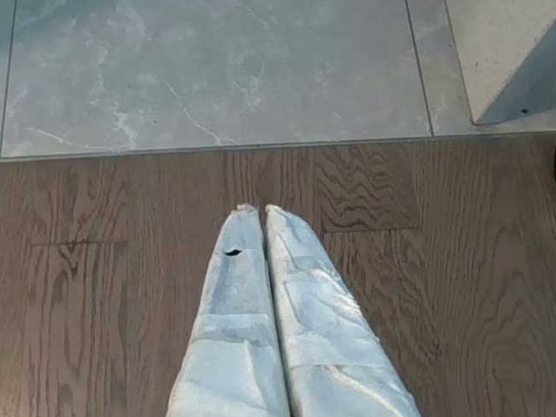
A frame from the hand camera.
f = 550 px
As seen in the photo, which lies farther from the camera: the surface at (70, 320) or the surface at (191, 65)?
Options: the surface at (70, 320) | the surface at (191, 65)
=> the surface at (191, 65)
Quick check: how far is the surface at (45, 160) from the surface at (70, 320)?
Options: 23.8 cm | 11.1 cm | 5.2 cm | 2.4 cm
=> 23.8 cm
Looking at this photo, is the surface at (157, 336) farther from the camera than the surface at (87, 47)?
Options: No | Yes
=> No
How far off is the surface at (272, 55) from whoever took this picture?
Options: 53.2 cm | 86.8 cm | 231.2 cm | 141.6 cm
=> 86.8 cm
How far away from the viewer does the surface at (398, 80) sit?
Options: 20.1 cm | 53.2 cm | 32.7 cm | 86.7 cm
=> 86.7 cm
What's the z-distance of the surface at (45, 160) from the camera?
Options: 76.0 cm | 45.1 cm
=> 76.0 cm
What's the 3D distance the surface at (87, 47) to the surface at (398, 80)?
Options: 27.0 cm | 15.3 cm | 8.6 cm | 47.6 cm
=> 47.6 cm
